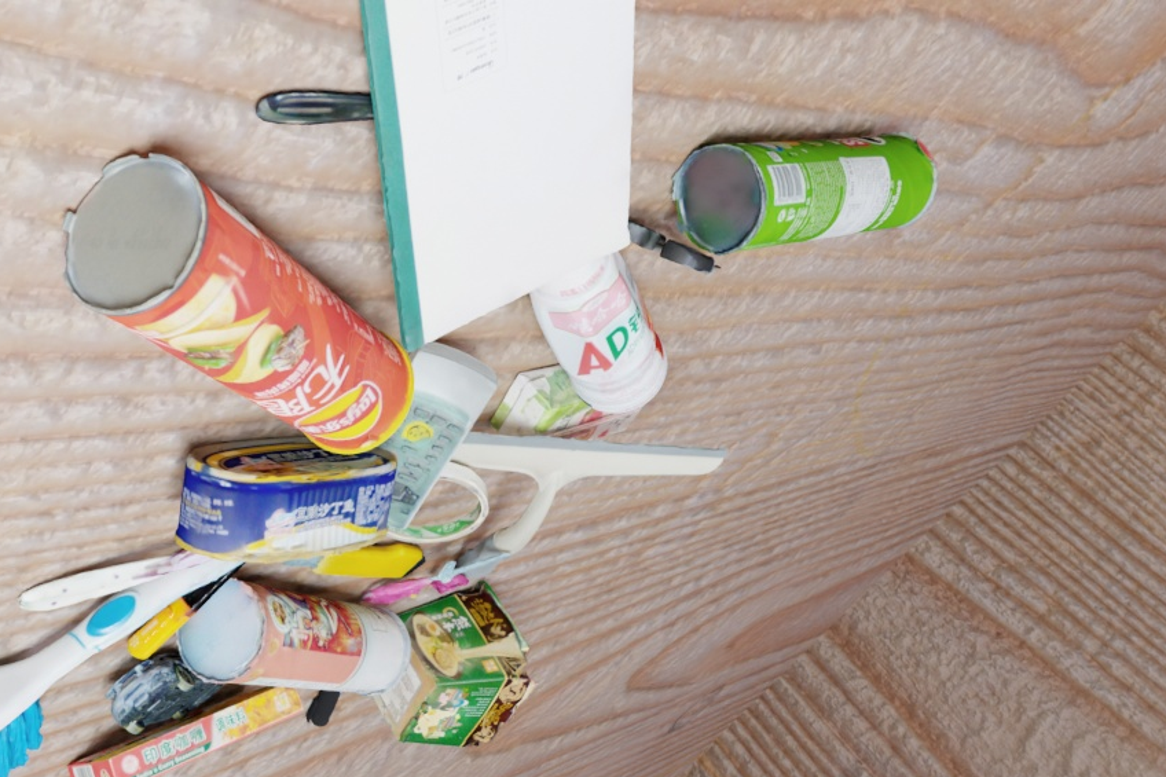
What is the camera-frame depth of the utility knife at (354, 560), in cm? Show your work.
Edge pixels: (284, 563), (423, 563)
Actual span parallel to the image plane ≈ 10.1 cm
Span in pixels = 423 − 284 = 139 px
Focal length ≈ 1260 px
Depth = focal length × actual span / span in pixels = 1260 × 10.1 / 139 = 91.6 cm
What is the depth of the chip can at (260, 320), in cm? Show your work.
Edge pixels: (90, 187), (388, 440)
Actual span parallel to the image plane ≈ 18.3 cm
Span in pixels = √((388 − 90)² + (440 − 187)²) = 391 px
Depth = focal length × actual span / span in pixels = 1260 × 18.3 / 391 = 59.0 cm
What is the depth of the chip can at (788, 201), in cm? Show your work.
Edge pixels: (674, 202), (935, 186)
Actual span parallel to the image plane ≈ 17.9 cm
Span in pixels = √((935 − 674)² + (202 − 186)²) = 261 px
Depth = focal length × actual span / span in pixels = 1260 × 17.9 / 261 = 86.4 cm
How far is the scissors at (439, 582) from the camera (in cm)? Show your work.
Edge pixels: (366, 603), (509, 554)
Actual span parallel to the image plane ≈ 11.8 cm
Span in pixels = √((509 − 366)² + (603 − 554)²) = 151 px
Depth = focal length × actual span / span in pixels = 1260 × 11.8 / 151 = 98.5 cm
